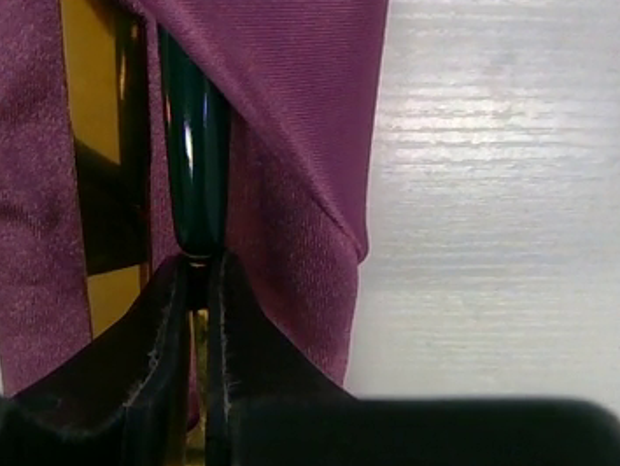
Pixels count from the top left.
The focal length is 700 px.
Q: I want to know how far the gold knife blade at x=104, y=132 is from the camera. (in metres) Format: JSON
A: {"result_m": 0.133}
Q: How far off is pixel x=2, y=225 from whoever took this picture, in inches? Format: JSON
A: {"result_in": 5.7}
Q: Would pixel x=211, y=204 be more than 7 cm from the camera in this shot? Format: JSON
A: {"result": true}
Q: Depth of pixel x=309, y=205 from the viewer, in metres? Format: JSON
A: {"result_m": 0.140}
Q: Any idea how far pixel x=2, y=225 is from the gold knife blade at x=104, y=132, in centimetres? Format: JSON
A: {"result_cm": 3.5}
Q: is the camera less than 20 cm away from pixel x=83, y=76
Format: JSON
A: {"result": true}
